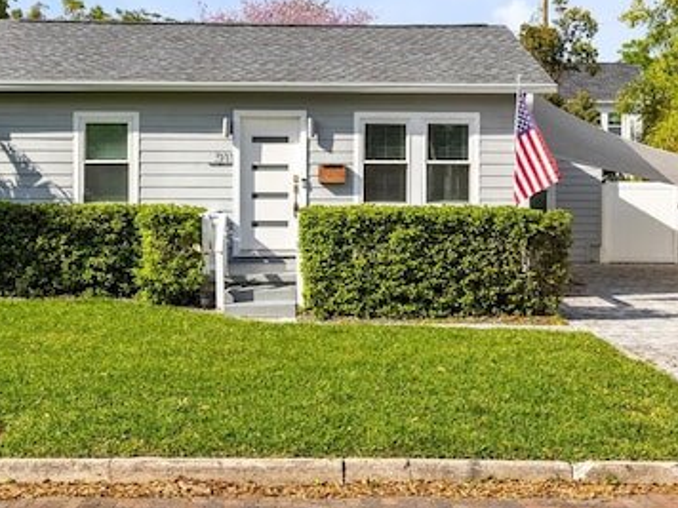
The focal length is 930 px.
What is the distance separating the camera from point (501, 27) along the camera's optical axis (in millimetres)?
16165

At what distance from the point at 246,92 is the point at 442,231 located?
14.4ft

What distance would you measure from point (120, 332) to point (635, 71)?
3011 cm

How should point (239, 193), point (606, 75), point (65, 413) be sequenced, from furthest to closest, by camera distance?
1. point (606, 75)
2. point (239, 193)
3. point (65, 413)

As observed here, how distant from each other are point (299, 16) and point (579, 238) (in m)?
17.8

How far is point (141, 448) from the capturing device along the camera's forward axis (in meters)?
6.05

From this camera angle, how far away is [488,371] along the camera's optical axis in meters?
8.00

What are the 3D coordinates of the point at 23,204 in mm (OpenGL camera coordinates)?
(-4221, 666, -12438)

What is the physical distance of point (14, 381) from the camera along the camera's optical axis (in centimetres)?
745

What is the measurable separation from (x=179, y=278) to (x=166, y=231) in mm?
619

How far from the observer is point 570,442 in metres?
6.25

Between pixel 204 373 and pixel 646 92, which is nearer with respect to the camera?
pixel 204 373

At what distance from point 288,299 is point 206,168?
3.09m

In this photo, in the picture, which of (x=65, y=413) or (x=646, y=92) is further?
(x=646, y=92)

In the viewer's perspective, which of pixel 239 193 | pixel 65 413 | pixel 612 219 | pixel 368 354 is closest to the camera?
pixel 65 413

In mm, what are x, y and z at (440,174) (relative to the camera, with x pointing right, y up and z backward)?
(1553, 1222, -14107)

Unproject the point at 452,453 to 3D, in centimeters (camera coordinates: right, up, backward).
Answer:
(73, -129, -605)

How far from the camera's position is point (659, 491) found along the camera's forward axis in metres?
5.85

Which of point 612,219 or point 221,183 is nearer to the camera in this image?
point 221,183

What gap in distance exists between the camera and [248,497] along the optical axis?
5672 mm

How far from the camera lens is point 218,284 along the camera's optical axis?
1164 centimetres

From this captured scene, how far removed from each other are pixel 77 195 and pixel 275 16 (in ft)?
76.4

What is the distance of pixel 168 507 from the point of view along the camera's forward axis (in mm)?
5432
